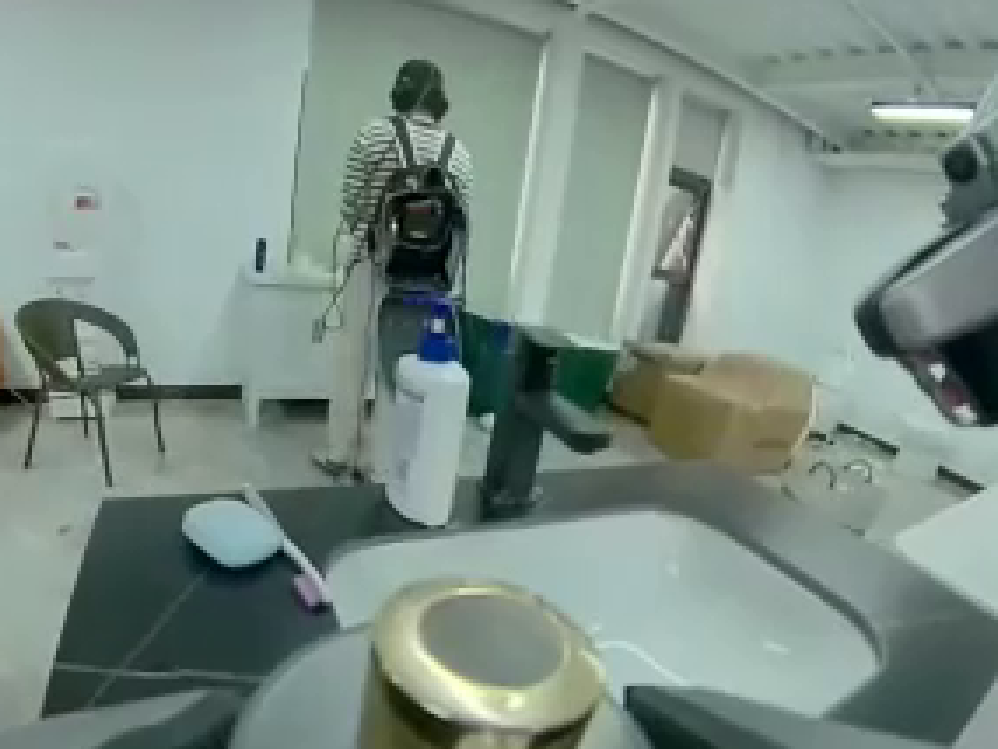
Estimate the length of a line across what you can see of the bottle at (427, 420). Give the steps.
Real size ≈ 17.6 cm
Opposite edges: (415, 519), (440, 321)
Size in pixels = √((440 - 415)² + (519 - 321)²) = 200 px
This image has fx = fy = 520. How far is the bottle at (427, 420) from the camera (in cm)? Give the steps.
Depth = focal length × real size / size in pixels = 520 × 17.6 / 200 = 45.8 cm
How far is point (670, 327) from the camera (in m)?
4.376
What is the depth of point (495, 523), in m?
0.493
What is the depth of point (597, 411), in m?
3.485
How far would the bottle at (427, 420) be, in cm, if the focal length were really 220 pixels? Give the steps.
Depth = focal length × real size / size in pixels = 220 × 17.6 / 200 = 19.4 cm
